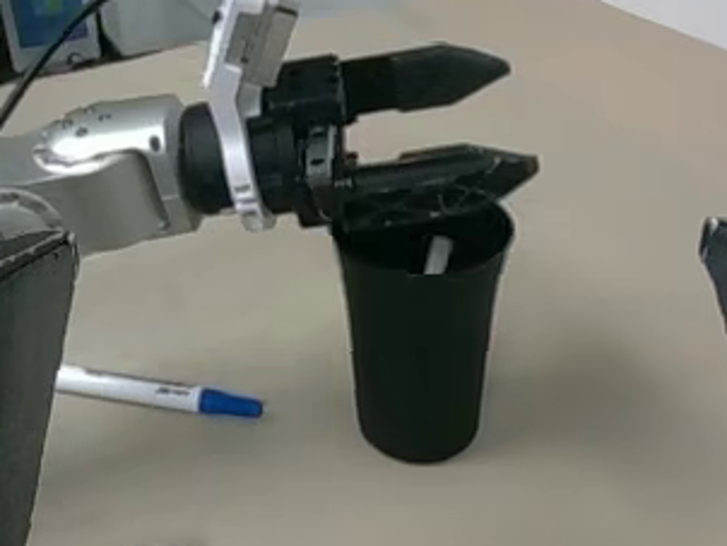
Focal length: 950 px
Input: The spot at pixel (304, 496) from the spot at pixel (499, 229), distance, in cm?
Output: 15 centimetres.
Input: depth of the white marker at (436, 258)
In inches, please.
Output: 16 inches.
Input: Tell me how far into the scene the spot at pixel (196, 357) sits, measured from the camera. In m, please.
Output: 0.51 metres.
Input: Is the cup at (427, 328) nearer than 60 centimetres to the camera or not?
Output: Yes.
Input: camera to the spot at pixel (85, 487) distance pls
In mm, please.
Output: 440 millimetres.
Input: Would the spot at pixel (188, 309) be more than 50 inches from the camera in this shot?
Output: No.
